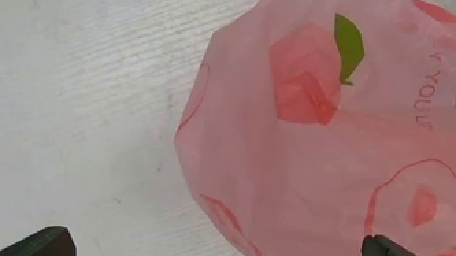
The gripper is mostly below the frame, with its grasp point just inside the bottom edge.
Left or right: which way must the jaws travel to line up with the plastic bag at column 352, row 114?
right

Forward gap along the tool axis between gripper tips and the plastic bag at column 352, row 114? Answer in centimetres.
13.5 cm

